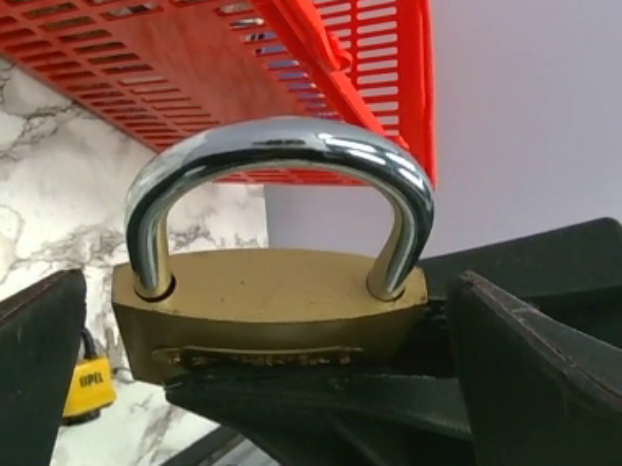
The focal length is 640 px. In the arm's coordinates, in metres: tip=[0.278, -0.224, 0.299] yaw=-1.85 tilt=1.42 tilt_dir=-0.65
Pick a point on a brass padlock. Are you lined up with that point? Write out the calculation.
Brass padlock: pixel (259, 308)
Spot straight below the gripper: (263, 286)
Gap right in the picture ~ -0.018 m
Gap up in the picture ~ -0.008 m
Picture right, in the arm's axes = (cos(yaw), sin(yaw)) = (cos(-1.85), sin(-1.85)) = (-0.276, -0.961)
Picture up, in the arm's axes = (-sin(yaw), cos(yaw)) = (0.961, -0.276)
Move = gap right * picture right + gap up * picture up = -0.018 * (-0.276, -0.961) + (-0.008) * (0.961, -0.276) = (-0.003, 0.020) m
Goal = tip + move = (0.278, -0.224) + (-0.003, 0.020) = (0.275, -0.204) m
Length of the move = sqrt((-0.003)**2 + 0.020**2) = 0.02022 m
Lined up (within 0.02 m)? 0.02022 >= 0.02, so no
